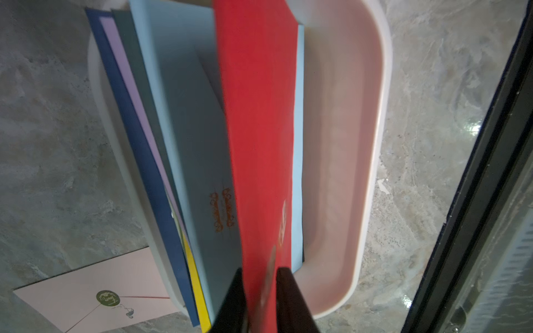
### For someone standing in front of the camera and facing it, is the leaning envelopes located at (178, 100) to their right or left?
Right

### Pulling the white box located at (360, 144) to centre it in the picture: is the leading edge its right or left side?
Left

### Would a leftward sideways sweep of the gripper, in the camera's view, be the direction that could clip the leaning envelopes located at (178, 100)?
Yes

### Was the camera aimed too far right to have the white box located at (360, 144) centred?
No

